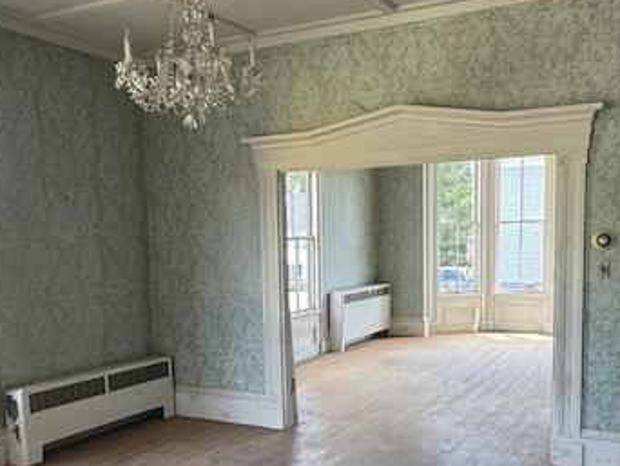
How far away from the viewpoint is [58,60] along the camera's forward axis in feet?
17.0

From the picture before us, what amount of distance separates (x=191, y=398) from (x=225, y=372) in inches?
17.1

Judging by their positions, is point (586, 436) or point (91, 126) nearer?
point (586, 436)

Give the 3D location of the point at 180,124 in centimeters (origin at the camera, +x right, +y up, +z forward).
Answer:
(-105, 86, 571)

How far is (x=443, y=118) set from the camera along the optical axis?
465 centimetres

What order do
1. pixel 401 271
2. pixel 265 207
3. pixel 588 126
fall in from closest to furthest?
pixel 588 126 < pixel 265 207 < pixel 401 271

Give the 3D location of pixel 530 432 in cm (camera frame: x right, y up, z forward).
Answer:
(170, -154, 514)

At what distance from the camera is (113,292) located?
5.56 metres

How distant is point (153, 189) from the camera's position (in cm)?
591

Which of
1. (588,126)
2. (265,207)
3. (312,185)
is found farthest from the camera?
(312,185)

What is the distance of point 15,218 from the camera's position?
479 centimetres

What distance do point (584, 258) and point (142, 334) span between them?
3.60 metres

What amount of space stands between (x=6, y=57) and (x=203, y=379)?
2822 millimetres

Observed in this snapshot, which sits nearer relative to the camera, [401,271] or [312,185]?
[312,185]

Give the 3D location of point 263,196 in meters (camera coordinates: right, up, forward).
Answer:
(-0.36, 0.27, 5.41)

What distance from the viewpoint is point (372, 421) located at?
562 centimetres

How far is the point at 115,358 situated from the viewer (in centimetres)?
556

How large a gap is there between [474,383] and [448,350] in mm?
2092

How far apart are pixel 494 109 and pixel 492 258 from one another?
6.83 meters

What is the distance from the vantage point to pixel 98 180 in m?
5.48

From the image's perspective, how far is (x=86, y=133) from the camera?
5.38m

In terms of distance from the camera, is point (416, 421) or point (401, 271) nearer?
point (416, 421)

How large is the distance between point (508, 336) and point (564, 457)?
19.9 ft
